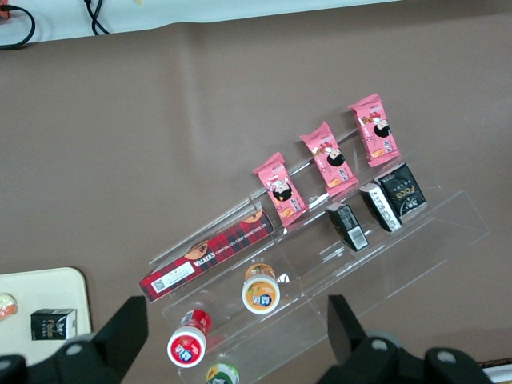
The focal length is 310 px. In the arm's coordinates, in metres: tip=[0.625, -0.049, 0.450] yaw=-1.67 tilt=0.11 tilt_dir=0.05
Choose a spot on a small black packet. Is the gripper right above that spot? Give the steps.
Small black packet: pixel (340, 214)
Spot straight below the gripper: (258, 221)
Error right in the image: about 0.124 m
Error up in the image: about 0.011 m
Image right, in the arm's axes = (cos(yaw), sin(yaw)) = (cos(-1.67), sin(-1.67)) = (-0.099, -0.995)
Image up, in the arm's axes = (-sin(yaw), cos(yaw)) = (0.995, -0.099)
Move = error right * image right + error up * image up = 0.124 * (-0.099, -0.995) + 0.011 * (0.995, -0.099) = (-0.001, -0.124) m
Goal = tip + move = (0.625, -0.049) + (-0.001, -0.124) = (0.624, -0.173) m
Distance to move = sqrt((-0.001)^2 + (-0.124)^2) = 0.124 m
Lined up (within 0.02 m)? 0.124 >= 0.02, so no
